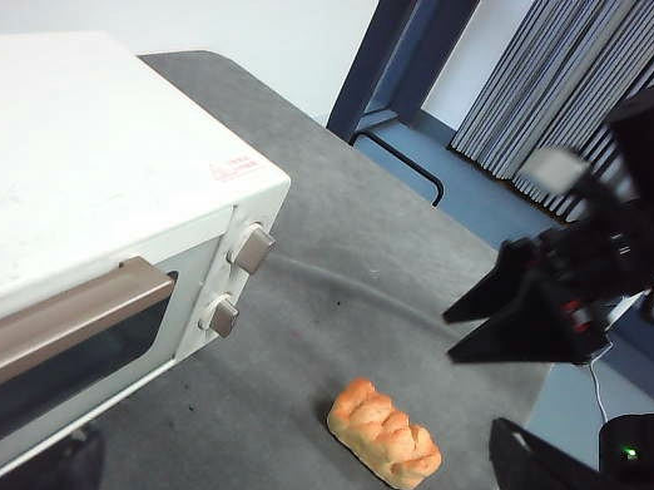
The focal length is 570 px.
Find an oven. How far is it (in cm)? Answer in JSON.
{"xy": [53, 188], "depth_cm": 29.7}
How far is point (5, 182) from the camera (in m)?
0.286
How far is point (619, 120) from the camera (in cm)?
32.4
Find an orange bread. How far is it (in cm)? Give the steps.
Position in the image: (384, 434)
Edge pixels: (338, 396), (428, 476)
Size in the image = sqrt((428 - 338)**2 + (476 - 396)**2) = 120 px
Real size ~ 10.2 cm
Depth = focal length * real size / size in the image = 570 * 10.2 / 120 = 48.5 cm
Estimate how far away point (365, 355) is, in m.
0.626
